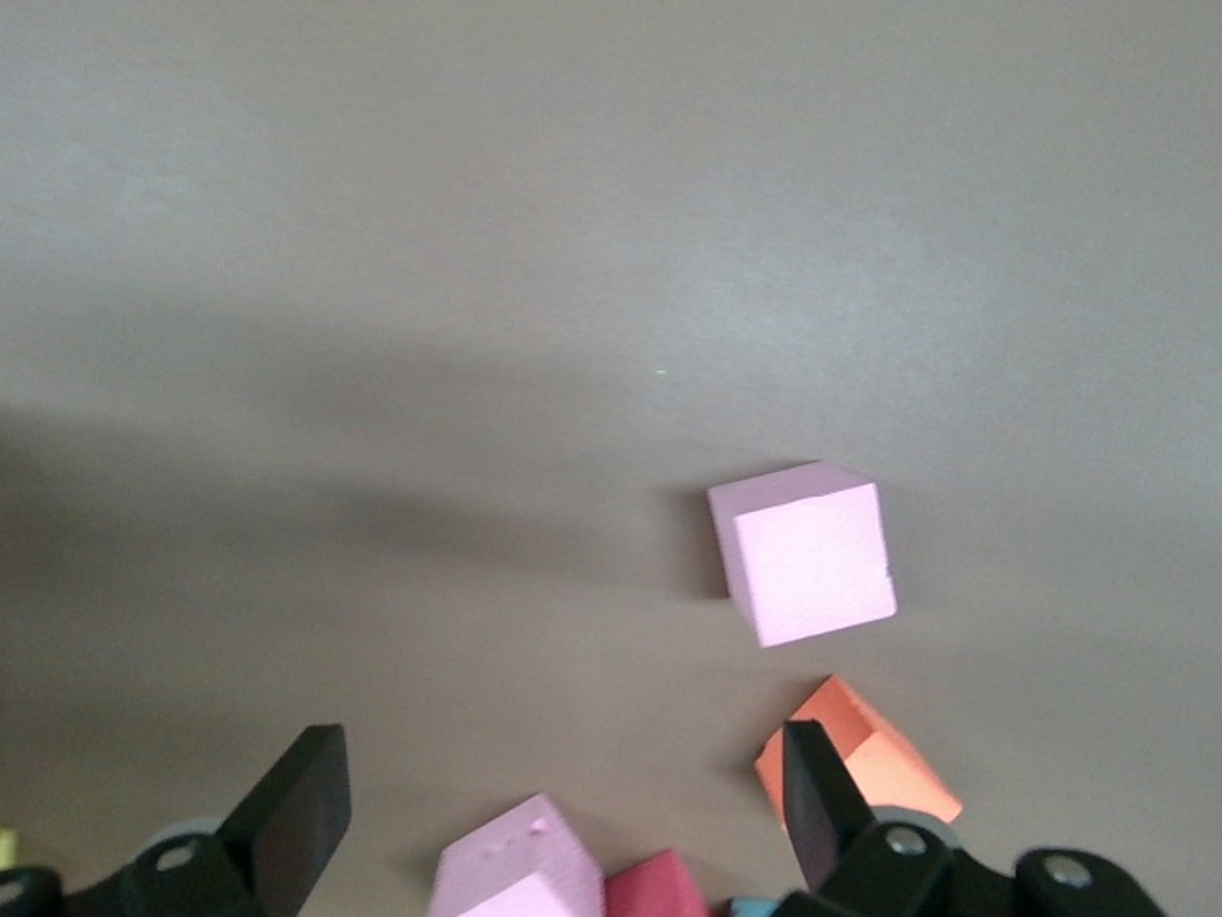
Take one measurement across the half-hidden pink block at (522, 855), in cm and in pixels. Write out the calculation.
Physical size ≈ 7.7 cm
Opposite edges: (442, 855), (590, 855)
Size in pixels = 590 − 442 = 148 px
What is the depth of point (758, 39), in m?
0.33
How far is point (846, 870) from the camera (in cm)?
9.9
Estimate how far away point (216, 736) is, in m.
0.37
